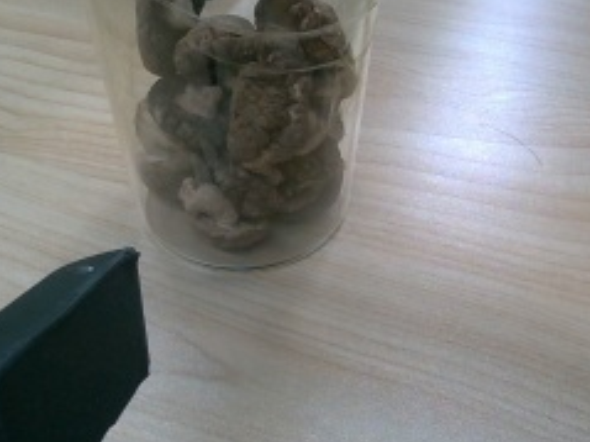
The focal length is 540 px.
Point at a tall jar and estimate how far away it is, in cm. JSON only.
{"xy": [235, 16], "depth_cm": 10.3}
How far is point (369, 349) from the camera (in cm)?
13.6
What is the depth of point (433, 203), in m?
0.17
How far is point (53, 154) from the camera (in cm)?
17.3
